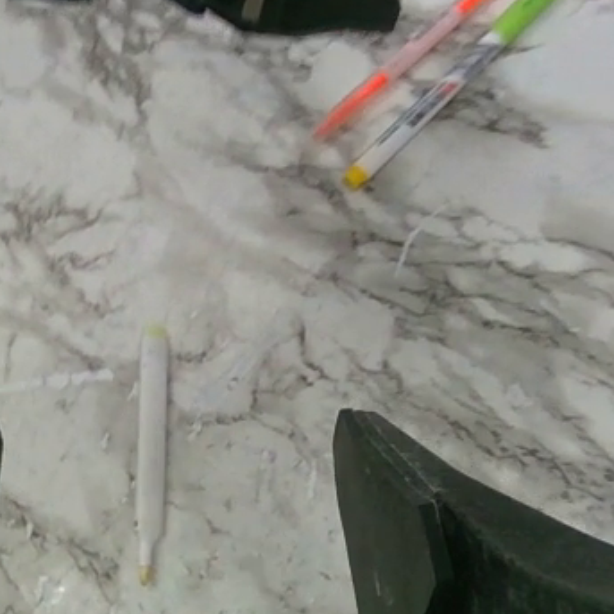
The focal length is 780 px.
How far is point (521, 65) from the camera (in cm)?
36.0
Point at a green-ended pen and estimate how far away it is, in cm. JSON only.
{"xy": [532, 2], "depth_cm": 36.2}
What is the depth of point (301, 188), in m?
0.369
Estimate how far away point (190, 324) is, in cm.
35.8
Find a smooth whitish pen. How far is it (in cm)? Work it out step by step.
Location: (153, 341)
Endpoints: (148, 584), (154, 325)
Size in the image = sqrt((154 - 148)^2 + (584 - 325)^2) = 259 px
Real size ≈ 11.4 cm
Distance = focal length * real size / size in the image = 780 * 11.4 / 259 = 34.3 cm
